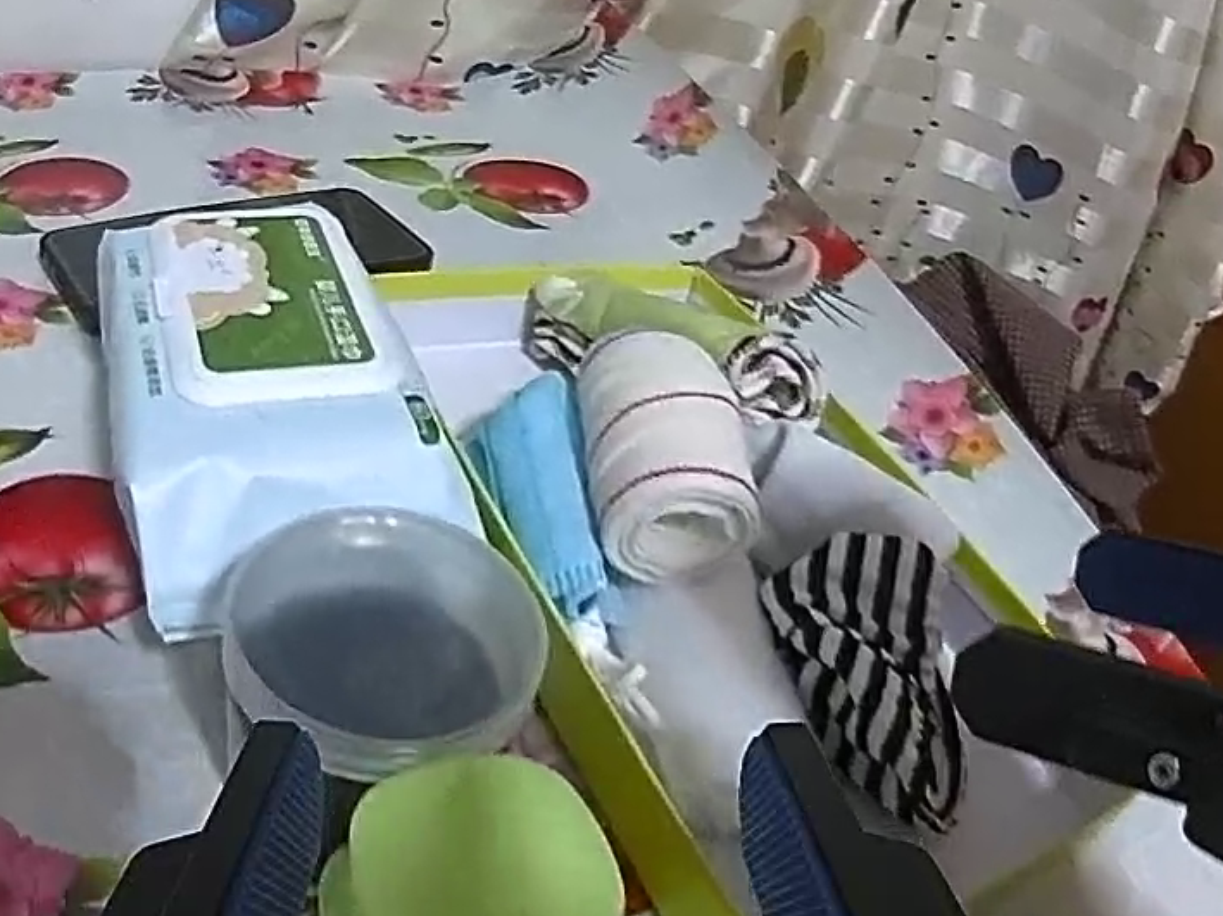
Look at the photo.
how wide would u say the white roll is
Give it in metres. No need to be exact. Around 0.05 m
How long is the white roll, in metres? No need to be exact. Around 0.08 m
